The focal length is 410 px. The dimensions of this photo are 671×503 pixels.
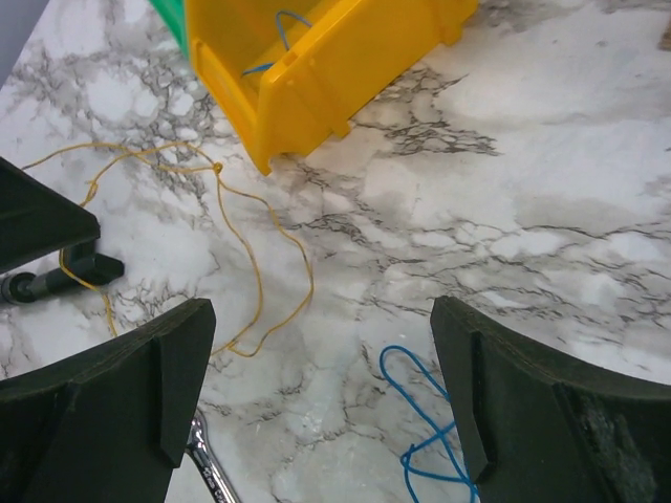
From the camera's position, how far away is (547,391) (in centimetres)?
7.0

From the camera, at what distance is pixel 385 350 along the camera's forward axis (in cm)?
22.6

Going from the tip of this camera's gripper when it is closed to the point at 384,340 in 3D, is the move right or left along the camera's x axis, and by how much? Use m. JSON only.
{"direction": "right", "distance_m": 0.032}

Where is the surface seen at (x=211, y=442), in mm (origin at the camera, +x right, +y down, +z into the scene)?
(-79, 118, 254)

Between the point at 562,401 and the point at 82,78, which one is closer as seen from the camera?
the point at 562,401

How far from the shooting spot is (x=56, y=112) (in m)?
0.414

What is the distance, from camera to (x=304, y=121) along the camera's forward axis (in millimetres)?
245

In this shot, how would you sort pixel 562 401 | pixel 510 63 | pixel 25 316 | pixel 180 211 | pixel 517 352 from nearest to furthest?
pixel 562 401
pixel 517 352
pixel 510 63
pixel 180 211
pixel 25 316

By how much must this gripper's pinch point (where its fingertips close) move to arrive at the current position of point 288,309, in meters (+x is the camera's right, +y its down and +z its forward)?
(-0.025, 0.015, 0.108)

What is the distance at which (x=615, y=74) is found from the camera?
21.8 centimetres

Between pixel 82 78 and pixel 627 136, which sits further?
pixel 82 78

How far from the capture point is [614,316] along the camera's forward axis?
191mm

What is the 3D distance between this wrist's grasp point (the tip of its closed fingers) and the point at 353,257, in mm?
103

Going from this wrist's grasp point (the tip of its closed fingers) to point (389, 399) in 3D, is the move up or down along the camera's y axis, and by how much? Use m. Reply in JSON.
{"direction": "down", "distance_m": 0.059}

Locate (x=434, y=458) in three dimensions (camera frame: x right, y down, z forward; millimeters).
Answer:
(48, 103, 205)

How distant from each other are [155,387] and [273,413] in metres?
0.154

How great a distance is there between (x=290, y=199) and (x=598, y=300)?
186 millimetres

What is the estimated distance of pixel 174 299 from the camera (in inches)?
11.58

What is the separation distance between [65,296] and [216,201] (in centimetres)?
16.0

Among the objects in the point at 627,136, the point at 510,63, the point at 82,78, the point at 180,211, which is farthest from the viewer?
the point at 82,78

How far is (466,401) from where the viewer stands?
4.53 inches

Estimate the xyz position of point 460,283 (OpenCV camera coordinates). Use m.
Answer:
(0.066, 0.016, 0.222)

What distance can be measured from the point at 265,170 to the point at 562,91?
0.579 feet

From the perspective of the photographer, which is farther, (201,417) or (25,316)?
(25,316)

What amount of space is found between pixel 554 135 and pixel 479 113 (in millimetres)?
43

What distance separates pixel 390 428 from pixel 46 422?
0.594 ft

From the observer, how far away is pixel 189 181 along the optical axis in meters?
0.318
